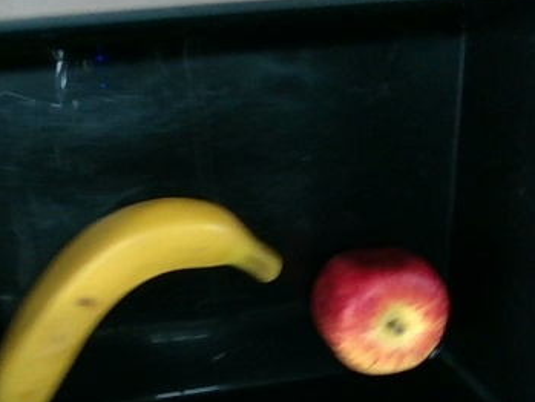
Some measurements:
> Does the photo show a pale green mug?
No.
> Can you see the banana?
Yes.
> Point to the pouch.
Not visible.
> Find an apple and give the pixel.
(380,312)
